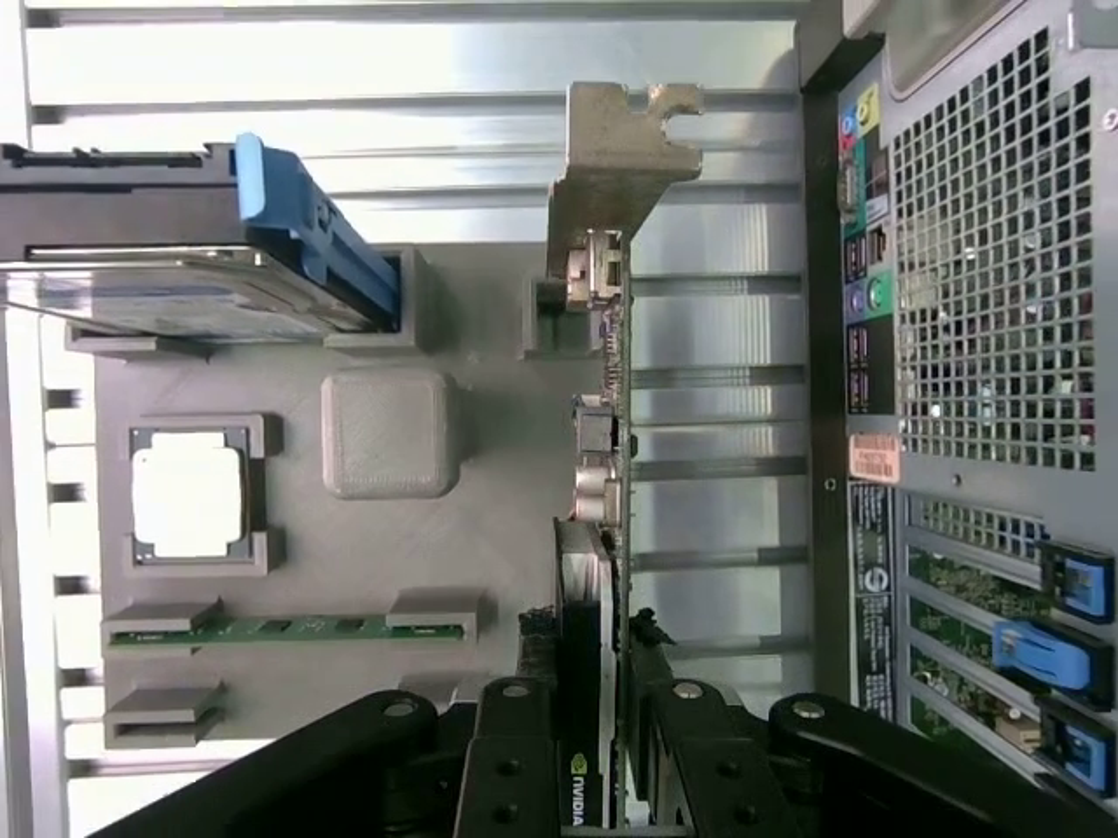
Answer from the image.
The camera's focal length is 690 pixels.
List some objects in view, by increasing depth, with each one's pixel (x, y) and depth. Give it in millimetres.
hard drive: [236, 241], 138 mm
green memory module: [217, 631], 270 mm

